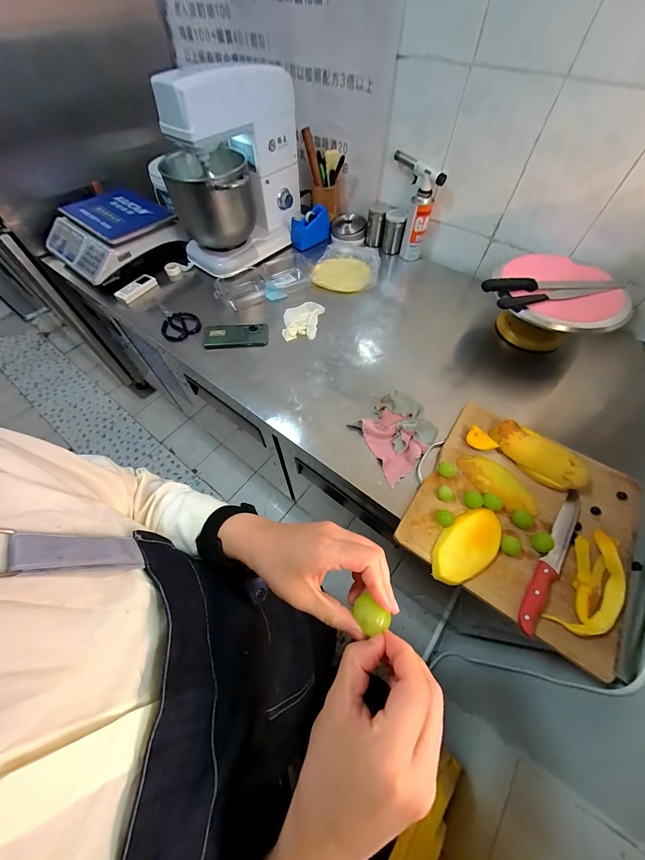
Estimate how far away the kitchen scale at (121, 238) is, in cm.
91.2
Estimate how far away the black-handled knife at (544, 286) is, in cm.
66.1
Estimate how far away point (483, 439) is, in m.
0.572
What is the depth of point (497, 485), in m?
0.536
